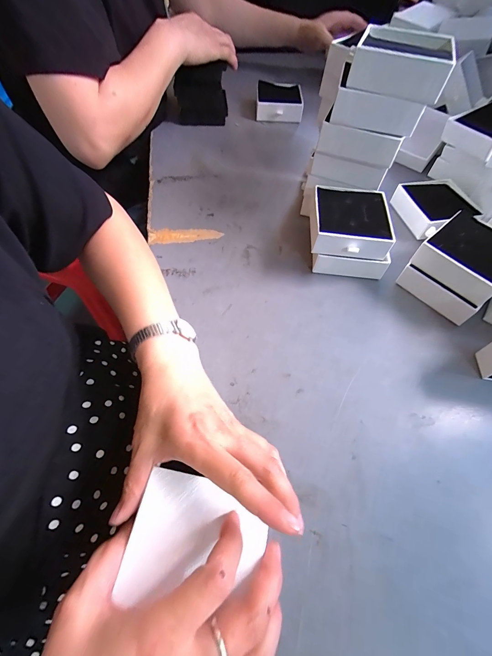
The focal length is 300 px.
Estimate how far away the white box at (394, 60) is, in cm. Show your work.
Endpoints: (355, 52), (450, 74)
Actual size ≈ 10.1 cm
Size in the image = √((450 − 355)² + (74 − 52)²) = 98 px
Depth = focal length × actual size / size in the image = 300 × 10.1 / 98 = 30.9 cm
